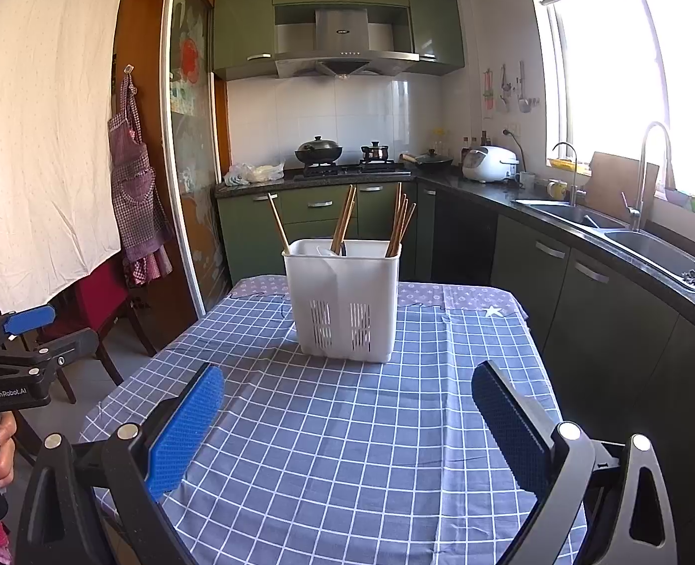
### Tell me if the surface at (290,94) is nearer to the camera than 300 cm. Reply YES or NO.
YES

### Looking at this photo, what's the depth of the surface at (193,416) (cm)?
8.4 cm

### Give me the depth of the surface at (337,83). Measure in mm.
2006 mm

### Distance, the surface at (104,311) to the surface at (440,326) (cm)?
142.9 cm

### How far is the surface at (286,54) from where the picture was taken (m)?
1.489 m

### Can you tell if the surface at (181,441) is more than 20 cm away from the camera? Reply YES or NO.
NO

